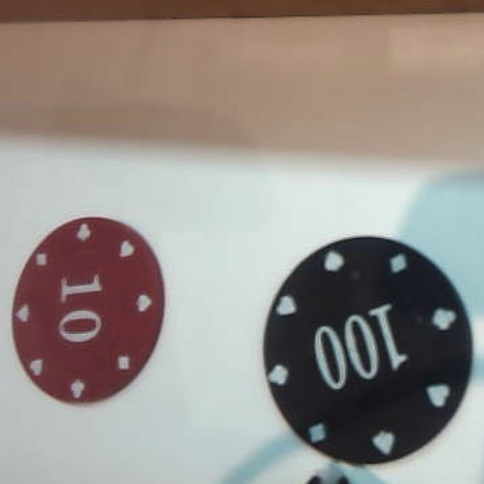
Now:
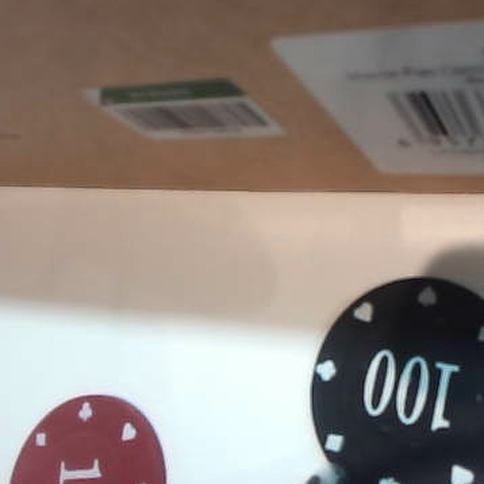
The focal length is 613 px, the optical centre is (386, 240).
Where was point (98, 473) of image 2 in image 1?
[98, 287]
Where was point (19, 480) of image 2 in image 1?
[23, 297]
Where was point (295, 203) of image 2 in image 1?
[285, 28]
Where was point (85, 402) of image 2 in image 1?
[83, 223]
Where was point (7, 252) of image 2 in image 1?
[1, 85]
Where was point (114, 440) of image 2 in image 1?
[112, 257]
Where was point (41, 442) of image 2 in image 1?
[41, 262]
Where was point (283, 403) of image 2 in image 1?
[272, 220]
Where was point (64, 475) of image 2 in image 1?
[65, 290]
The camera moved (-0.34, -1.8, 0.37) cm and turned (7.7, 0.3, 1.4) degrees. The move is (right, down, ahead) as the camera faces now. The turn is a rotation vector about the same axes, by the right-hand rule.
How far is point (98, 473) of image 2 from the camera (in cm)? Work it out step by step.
Match in image 1: (98, 287)
Lens distortion: small
With the camera's turn undone = (98, 287) rotated by (-7.7, -0.3, -1.4) degrees = (90, 379)
Parallax in y = 379 − 473 = -94 px
Pixels from centre = 379 − 240 = 139 px
Depth = (focal length × move down − pixels from centre × move ahead) ÷ parallax = (613 × (-1.8) − 139 × 0.37) ÷ (-94) = (-1103.4 − 51.43) ÷ (-94) = -1154.83 ÷ (-94) = 12.3 cm
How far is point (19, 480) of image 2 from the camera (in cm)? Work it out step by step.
Match in image 1: (23, 297)
Lens distortion: small
With the camera's turn undone = (23, 297) rotated by (-7.7, -0.3, -1.4) degrees = (13, 391)
Parallax in y = 391 − 480 = -89 px
Pixels from centre = 391 − 240 = 151 px
Depth = (focal length × move down − pixels from centre × move ahead) ÷ parallax = (613 × (-1.8) − 151 × 0.37) ÷ (-89) = (-1103.4 − 55.87) ÷ (-89) = -1159.27 ÷ (-89) = 13.0 cm
